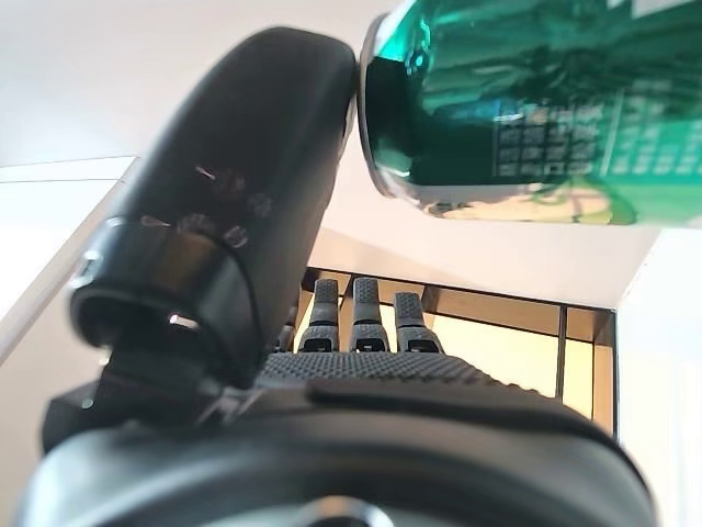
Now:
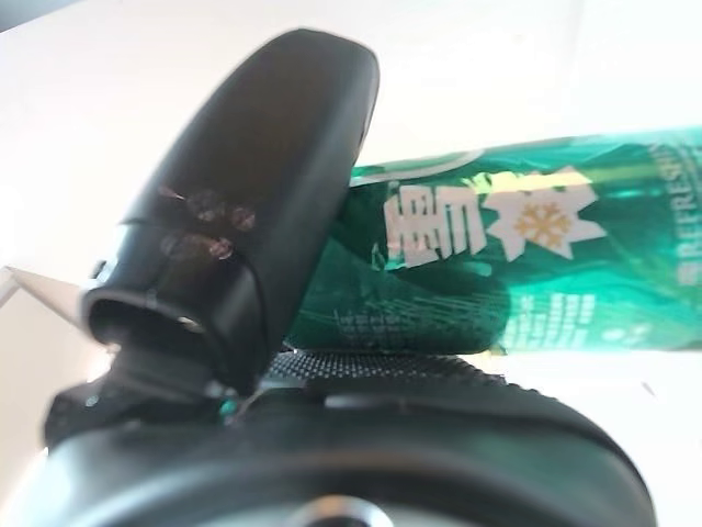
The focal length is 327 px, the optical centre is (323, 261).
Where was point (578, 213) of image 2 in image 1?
out of view
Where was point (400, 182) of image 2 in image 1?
moved
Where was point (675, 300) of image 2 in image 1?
out of view
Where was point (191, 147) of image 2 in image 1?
moved
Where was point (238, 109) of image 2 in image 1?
moved
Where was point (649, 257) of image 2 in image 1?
out of view
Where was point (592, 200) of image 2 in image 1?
out of view
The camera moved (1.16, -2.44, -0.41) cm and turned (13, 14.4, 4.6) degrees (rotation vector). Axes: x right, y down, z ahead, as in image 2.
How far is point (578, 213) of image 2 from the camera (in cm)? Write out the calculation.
Match in image 1: out of view, so can't triangulate
Estimated depth ≈ 6.9 cm
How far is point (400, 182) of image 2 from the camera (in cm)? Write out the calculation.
Match in image 1: it moved, so can't triangulate
Estimated depth ≈ 7.7 cm
